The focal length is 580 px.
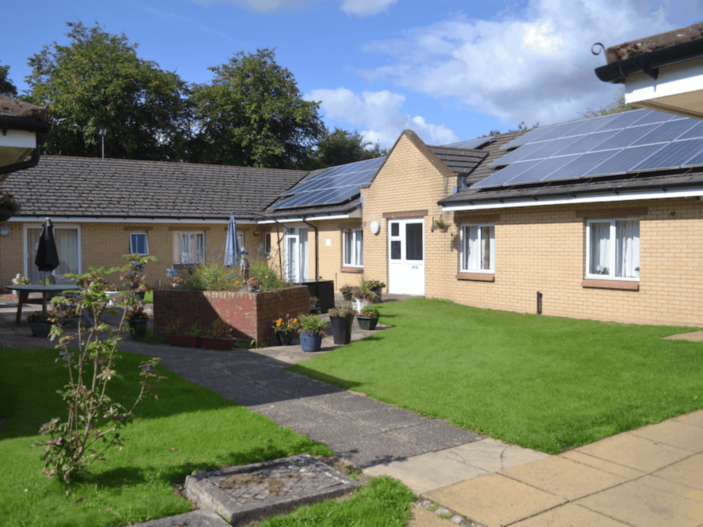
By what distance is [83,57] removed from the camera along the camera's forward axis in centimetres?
3611

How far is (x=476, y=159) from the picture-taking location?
18.0 meters

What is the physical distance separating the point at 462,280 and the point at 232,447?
38.3ft

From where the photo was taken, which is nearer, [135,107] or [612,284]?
[612,284]

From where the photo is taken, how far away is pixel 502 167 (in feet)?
54.0

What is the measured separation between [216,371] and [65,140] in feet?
106

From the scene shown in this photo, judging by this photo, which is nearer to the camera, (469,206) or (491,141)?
(469,206)

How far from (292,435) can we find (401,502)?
175 centimetres

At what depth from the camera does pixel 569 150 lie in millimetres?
15065

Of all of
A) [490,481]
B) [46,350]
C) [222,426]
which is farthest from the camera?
[46,350]

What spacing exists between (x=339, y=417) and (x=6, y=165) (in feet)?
15.2

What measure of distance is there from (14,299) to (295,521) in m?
18.7

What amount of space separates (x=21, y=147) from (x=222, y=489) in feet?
12.2

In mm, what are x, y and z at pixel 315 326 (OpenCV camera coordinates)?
(-654, 1150, 10554)

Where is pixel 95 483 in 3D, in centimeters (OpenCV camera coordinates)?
(-198, 171, 449)

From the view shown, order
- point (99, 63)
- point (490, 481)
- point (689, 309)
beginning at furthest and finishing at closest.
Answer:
point (99, 63) → point (689, 309) → point (490, 481)

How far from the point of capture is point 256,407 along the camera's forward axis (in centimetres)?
693

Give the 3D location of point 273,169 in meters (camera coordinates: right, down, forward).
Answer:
(-4.13, -4.99, 30.77)

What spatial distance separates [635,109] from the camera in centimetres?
1803

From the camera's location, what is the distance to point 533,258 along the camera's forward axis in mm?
14283

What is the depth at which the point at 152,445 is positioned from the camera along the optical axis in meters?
5.35

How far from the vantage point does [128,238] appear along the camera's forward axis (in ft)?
73.9

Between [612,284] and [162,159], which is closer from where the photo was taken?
[612,284]
